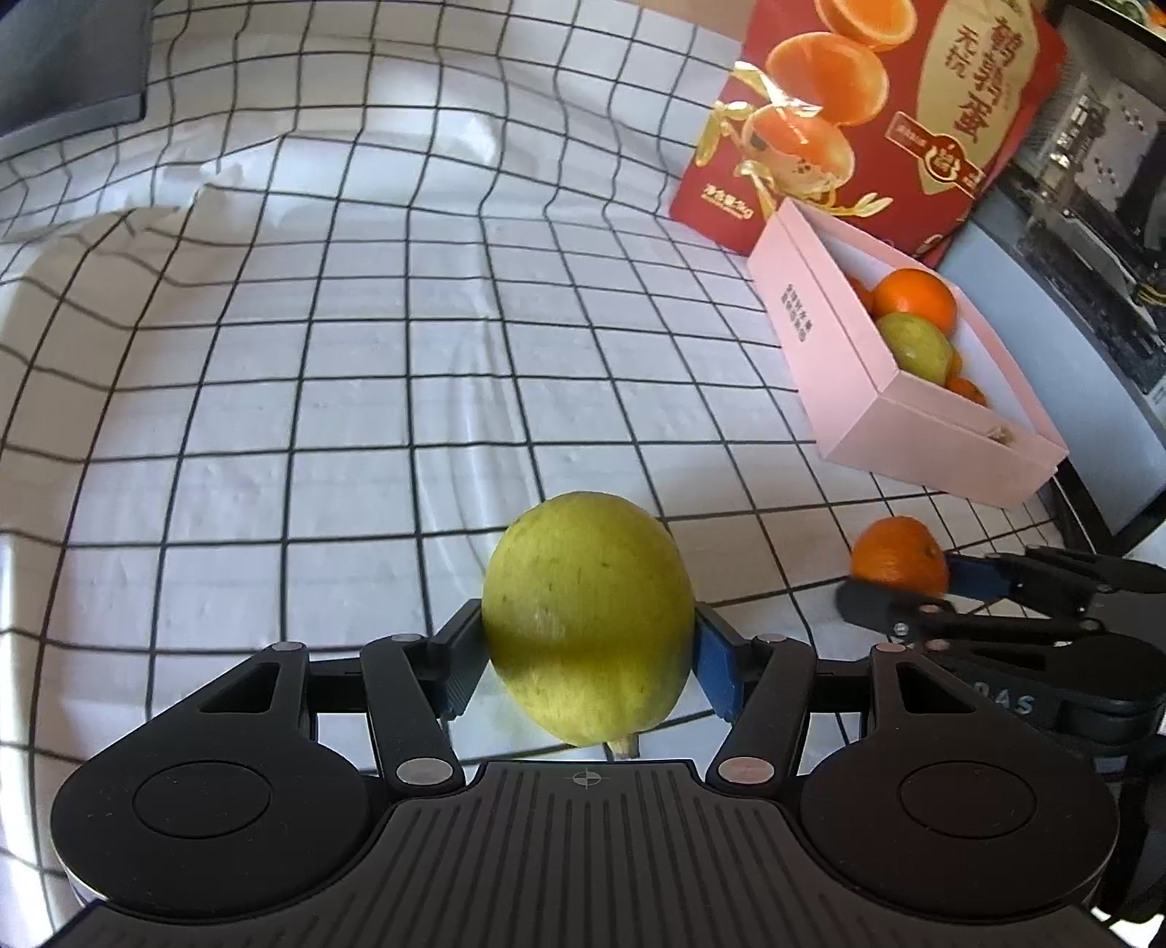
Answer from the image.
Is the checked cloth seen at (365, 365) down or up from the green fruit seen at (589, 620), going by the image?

up

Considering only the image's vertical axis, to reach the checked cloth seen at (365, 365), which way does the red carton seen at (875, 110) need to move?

down

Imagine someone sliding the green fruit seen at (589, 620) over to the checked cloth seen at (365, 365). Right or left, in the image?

left

